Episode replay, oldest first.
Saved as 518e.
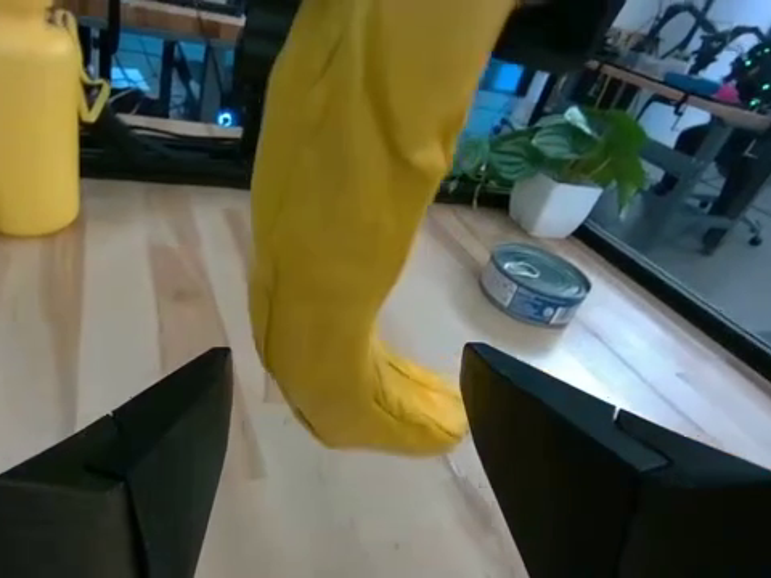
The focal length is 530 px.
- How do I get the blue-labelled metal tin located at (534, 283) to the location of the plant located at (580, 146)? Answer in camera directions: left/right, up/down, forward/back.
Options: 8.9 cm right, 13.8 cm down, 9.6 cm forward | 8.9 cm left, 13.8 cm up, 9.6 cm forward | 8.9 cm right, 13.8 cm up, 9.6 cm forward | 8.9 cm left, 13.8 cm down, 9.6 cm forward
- 8.9 cm right, 13.8 cm up, 9.6 cm forward
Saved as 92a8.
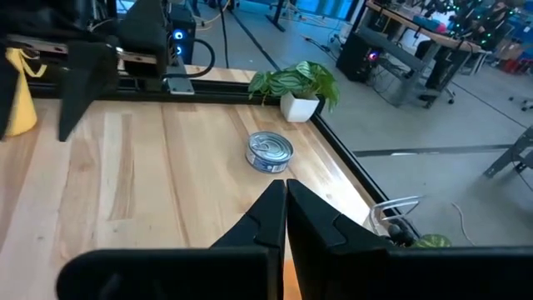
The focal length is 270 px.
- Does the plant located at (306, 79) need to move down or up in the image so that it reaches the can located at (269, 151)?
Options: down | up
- down
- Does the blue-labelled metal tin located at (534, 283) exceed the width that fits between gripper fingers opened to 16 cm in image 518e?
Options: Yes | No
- No
